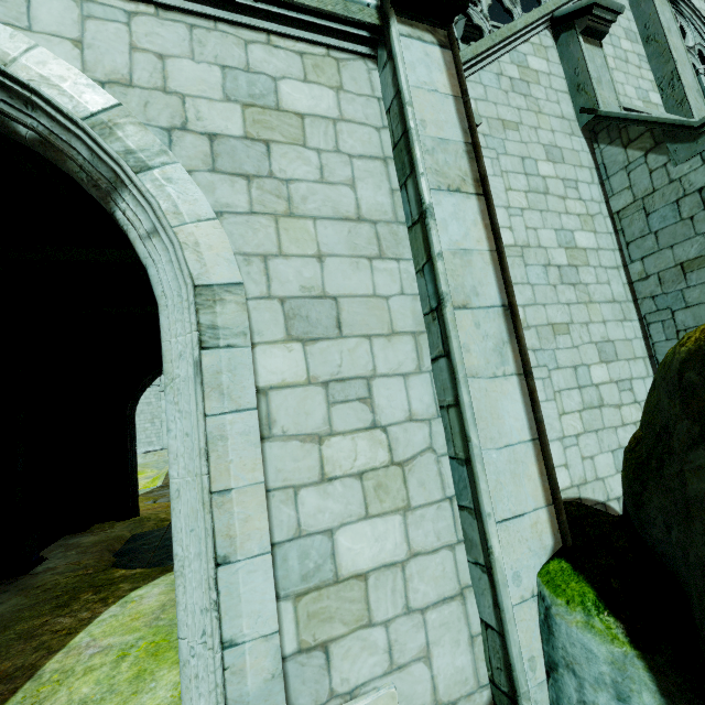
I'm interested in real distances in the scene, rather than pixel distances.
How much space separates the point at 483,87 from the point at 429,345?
18.7ft

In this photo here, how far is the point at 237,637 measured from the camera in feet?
6.67

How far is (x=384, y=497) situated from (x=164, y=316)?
2033 mm

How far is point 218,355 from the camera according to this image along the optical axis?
2314 millimetres

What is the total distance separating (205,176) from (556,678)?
4.18 meters

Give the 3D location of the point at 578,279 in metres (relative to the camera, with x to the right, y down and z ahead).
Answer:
(3.78, -1.22, 5.89)

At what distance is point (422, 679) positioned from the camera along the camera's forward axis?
94.9 inches

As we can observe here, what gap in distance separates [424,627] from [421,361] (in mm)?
1910

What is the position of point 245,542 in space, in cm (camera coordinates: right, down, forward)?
(-65, 116, 214)

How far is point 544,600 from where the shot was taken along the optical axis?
2371mm

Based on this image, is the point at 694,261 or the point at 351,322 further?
the point at 694,261

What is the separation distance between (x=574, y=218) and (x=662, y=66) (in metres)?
5.59

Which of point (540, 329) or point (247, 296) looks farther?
point (540, 329)

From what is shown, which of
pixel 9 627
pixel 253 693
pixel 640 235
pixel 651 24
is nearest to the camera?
pixel 253 693

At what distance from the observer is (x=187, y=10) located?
2.83m

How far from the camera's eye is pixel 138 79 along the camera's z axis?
2590 mm

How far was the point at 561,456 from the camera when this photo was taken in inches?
196

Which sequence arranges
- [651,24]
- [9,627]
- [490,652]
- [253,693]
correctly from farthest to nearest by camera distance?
[651,24] → [9,627] → [490,652] → [253,693]

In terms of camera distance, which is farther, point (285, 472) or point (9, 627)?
point (9, 627)

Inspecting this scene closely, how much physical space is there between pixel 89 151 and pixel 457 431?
10.7 feet

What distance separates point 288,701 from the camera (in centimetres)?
212

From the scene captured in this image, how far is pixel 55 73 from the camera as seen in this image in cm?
233

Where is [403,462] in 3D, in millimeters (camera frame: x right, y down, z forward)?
(390, 835, 2686)
